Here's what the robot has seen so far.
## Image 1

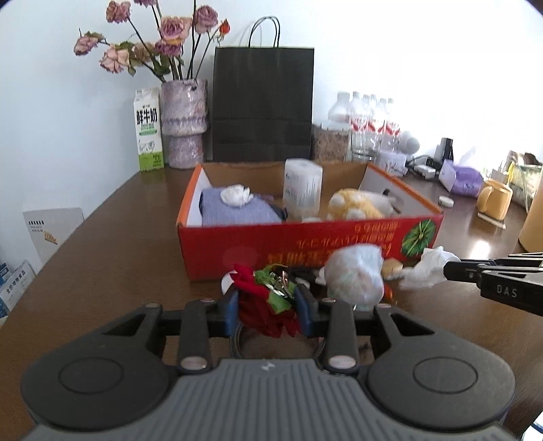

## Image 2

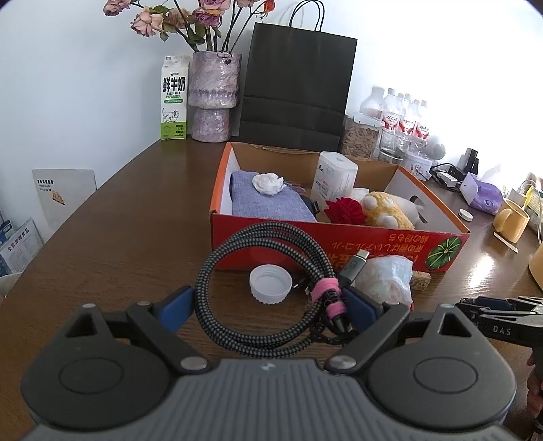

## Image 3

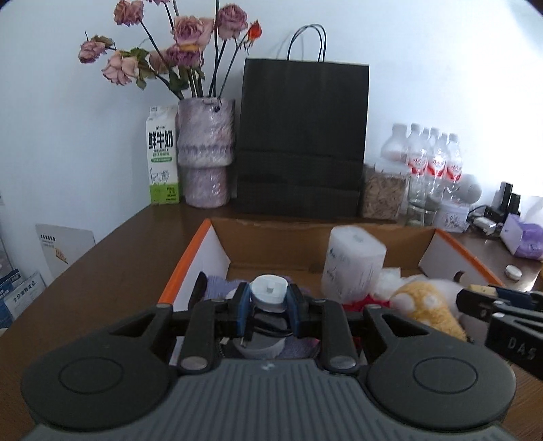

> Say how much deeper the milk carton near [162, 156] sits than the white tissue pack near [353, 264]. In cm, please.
30 cm
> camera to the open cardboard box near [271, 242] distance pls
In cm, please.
33 cm
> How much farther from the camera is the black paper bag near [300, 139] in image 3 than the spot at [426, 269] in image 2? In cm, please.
19 cm
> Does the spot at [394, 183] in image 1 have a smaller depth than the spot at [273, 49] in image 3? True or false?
True
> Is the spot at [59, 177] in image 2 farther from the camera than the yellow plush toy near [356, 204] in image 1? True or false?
True
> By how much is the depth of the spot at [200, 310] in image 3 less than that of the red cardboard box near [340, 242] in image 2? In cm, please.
16 cm
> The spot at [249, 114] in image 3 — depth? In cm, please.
47 cm
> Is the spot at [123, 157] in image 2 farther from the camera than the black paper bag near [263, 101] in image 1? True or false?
True
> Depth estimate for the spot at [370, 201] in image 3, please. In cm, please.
51 cm
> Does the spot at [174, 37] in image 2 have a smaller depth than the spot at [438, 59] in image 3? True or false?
False
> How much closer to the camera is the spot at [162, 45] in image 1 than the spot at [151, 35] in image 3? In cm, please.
7 cm
